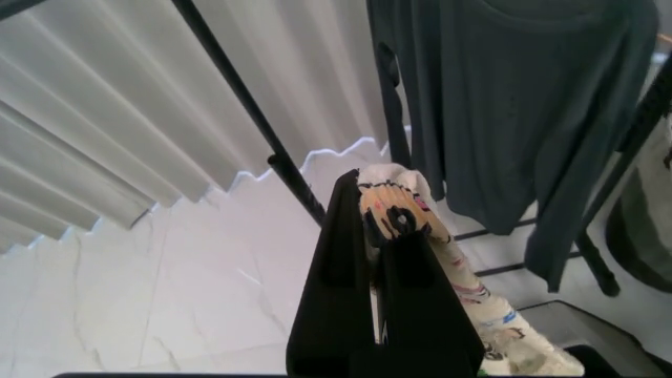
farther one between point <639, 200> and point <219, 90>: Point <219, 90>.
closer one (point <38, 27>, point <253, 171>): Point <38, 27>.
point <79, 183> depth value: 1.53 meters.
